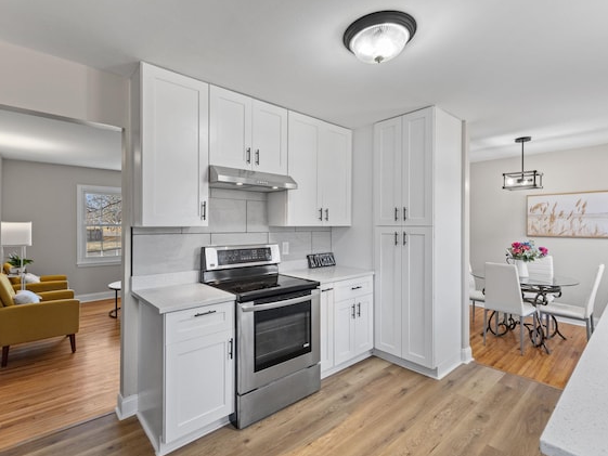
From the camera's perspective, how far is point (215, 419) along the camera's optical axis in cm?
206

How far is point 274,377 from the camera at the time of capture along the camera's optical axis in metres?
2.32

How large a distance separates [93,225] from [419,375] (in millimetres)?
5974

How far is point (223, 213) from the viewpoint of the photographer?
280 centimetres

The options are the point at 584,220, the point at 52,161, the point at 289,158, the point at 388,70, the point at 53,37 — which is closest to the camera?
the point at 53,37

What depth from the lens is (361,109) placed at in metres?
2.91

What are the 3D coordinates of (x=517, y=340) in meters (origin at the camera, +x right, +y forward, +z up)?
(2.52, 3.86, -1.33)

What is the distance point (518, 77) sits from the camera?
2280mm

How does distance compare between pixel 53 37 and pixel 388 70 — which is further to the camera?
pixel 388 70

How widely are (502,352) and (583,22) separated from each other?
310 cm

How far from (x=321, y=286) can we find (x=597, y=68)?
243cm

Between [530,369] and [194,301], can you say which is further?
[530,369]

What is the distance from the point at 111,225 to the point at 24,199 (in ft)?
4.46

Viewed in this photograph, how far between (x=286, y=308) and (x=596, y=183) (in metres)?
4.48

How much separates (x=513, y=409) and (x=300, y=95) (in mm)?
2915

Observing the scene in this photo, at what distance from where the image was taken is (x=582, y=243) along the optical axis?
14.3ft

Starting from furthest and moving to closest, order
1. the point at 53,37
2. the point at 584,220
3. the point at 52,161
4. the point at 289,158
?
the point at 52,161, the point at 584,220, the point at 289,158, the point at 53,37

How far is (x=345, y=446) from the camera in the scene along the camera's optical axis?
2027 mm

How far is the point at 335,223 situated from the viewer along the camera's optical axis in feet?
11.0

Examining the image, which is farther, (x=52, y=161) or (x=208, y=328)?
(x=52, y=161)

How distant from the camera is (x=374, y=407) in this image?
2.45m

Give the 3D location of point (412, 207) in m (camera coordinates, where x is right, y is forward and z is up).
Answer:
(1.00, 2.99, 0.19)

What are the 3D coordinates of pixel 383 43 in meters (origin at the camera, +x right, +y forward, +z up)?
(0.41, 1.68, 0.97)
